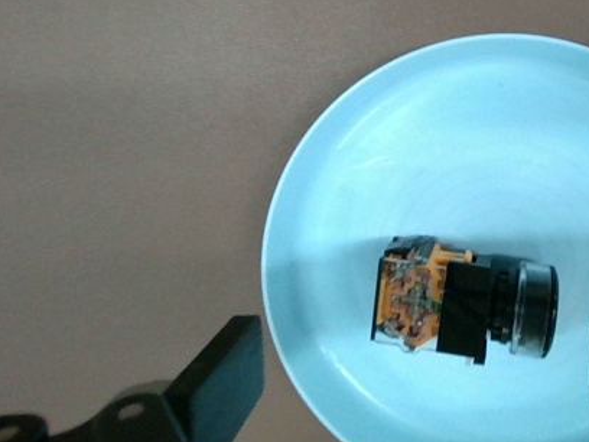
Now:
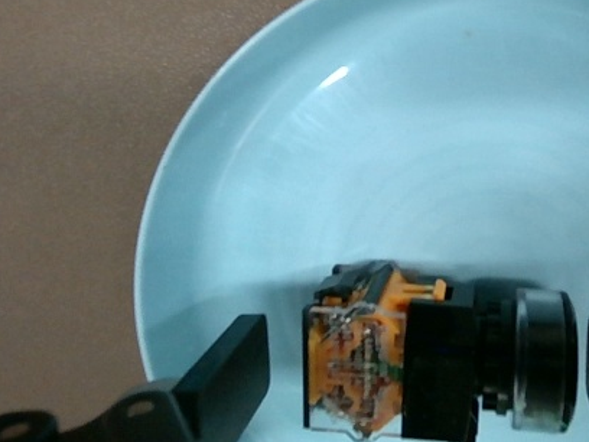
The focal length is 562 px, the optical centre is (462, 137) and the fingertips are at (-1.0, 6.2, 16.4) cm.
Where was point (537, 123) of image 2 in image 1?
[541, 148]
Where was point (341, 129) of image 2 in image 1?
[407, 142]
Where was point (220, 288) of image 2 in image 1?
[314, 246]
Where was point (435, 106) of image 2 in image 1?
[473, 132]
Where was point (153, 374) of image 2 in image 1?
[268, 302]
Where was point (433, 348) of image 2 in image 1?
[463, 292]
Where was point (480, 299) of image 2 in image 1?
[494, 266]
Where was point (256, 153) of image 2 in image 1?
[348, 155]
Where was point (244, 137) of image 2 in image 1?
[342, 144]
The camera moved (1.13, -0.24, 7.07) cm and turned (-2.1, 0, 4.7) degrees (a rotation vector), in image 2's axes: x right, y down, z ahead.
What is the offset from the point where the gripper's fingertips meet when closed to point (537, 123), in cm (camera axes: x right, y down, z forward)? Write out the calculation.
In image 1: (541, 148)
Lens distortion: small
With the camera's turn undone = (541, 148) rotated by (2.1, 0, -4.7) degrees = (541, 121)
Disparity in x = 541 − 537 = 4 px, too small to triangulate
Depth ≈ 15.0 cm
Right of the camera = (x − centre x) × depth / focal length = (537 − 462) × 15.0 / 562 = 2.0 cm
Down from the camera = (y − centre y) × depth / focal length = (123 − 137) × 15.0 / 562 = -0.4 cm
Offset = (right, down, depth) − fingertips = (2.0, -0.4, 15.0) − (-1.0, 6.2, 16.4) = (3.0, -6.6, -1.4) cm
Between the fingers? no
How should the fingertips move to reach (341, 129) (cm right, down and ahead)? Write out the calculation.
In image 1: (407, 142)
Lens distortion: small
With the camera's turn undone = (407, 142) rotated by (2.1, 0, -4.7) degrees = (407, 126)
Disparity in x = 407 − 341 = 66 px
Pixels from centre = 407 − 462 = -55 px
Depth = (focal length × move right − pixels from centre × move ahead) / disparity = (562 × 1.13 − (-55) × 7.07) / 66 = (635.06 − (-388.85)) / 66 = 1023.91 / 66 = 15.5 cm
Right of the camera = (x − centre x) × depth / focal length = (341 − 462) × 15.5 / 562 = -3.3 cm
Down from the camera = (y − centre y) × depth / focal length = (129 − 137) × 15.5 / 562 = -0.2 cm
Offset = (right, down, depth) − fingertips = (-3.3, -0.2, 15.5) − (-1.0, 6.2, 16.4) = (-2.3, -6.4, -0.9) cm
Between the fingers? no
